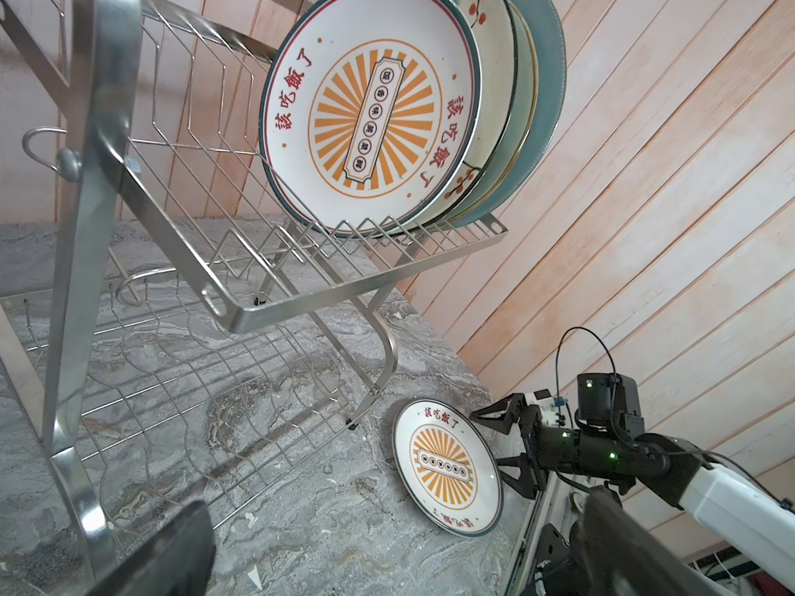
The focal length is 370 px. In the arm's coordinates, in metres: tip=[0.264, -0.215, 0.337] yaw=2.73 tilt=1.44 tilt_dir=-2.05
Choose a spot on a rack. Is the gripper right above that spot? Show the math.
Rack: pixel (187, 378)
Where the gripper would land: below the image
Error right in the image ≈ -0.102 m
Error up in the image ≈ 0.271 m
Image right, in the arm's axes = (cos(yaw), sin(yaw)) = (cos(2.73), sin(2.73)) = (-0.916, 0.400)
Image up, in the arm's axes = (-sin(yaw), cos(yaw)) = (-0.400, -0.916)
Move = error right · image right + error up · image up = -0.102 · (-0.916, 0.400) + 0.271 · (-0.400, -0.916) = (-0.015, -0.289) m
Goal = tip + move = (0.264, -0.215) + (-0.015, -0.289) = (0.249, -0.504) m
Distance to move = √((-0.015)² + (-0.289)²) = 0.289 m
Lined up (within 0.02 m)? 0.289 ≥ 0.02, so no
